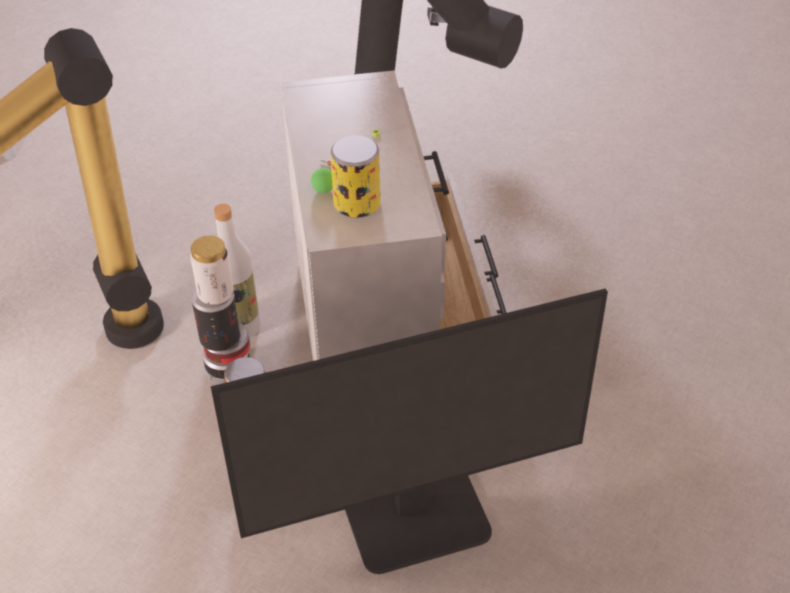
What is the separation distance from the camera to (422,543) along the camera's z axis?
1.857 metres

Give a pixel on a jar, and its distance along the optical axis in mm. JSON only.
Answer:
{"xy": [211, 269], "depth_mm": 1895}

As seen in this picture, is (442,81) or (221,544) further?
(442,81)

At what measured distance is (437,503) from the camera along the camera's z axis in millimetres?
1912

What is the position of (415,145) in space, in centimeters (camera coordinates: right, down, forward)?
(3.4, -25.2, 190.0)

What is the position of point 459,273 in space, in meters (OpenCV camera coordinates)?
(0.121, -0.043, 2.134)

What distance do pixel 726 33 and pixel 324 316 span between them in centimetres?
162.6

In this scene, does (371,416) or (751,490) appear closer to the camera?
(371,416)

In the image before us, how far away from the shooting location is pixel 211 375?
2.077 meters

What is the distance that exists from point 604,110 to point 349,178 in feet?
3.831

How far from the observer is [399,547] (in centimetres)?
185.3

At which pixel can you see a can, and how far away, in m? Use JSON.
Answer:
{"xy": [216, 323], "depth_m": 1.976}

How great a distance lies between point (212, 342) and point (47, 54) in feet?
1.834

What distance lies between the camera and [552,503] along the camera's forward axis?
1920 mm

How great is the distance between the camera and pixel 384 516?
1.894 m

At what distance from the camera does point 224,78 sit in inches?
110.76

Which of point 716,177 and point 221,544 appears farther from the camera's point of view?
point 716,177

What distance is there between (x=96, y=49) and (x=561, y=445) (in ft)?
3.229

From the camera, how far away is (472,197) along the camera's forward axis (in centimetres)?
248.2
